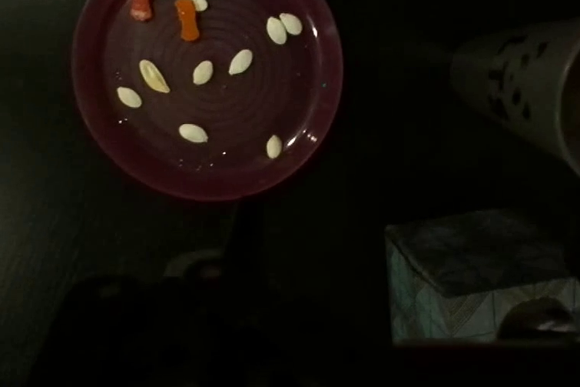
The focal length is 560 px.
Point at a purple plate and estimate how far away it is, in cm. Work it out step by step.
Pixel: (256, 104)
Edges: (72, 66), (342, 66)
Apparent size = 342 - 72 = 270 px
Actual size ≈ 18.8 cm
Depth = focal length × actual size / apparent size = 560 × 18.8 / 270 = 39.0 cm
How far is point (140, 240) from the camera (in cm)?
43.9
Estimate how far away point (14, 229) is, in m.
0.421
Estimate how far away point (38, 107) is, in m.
0.408
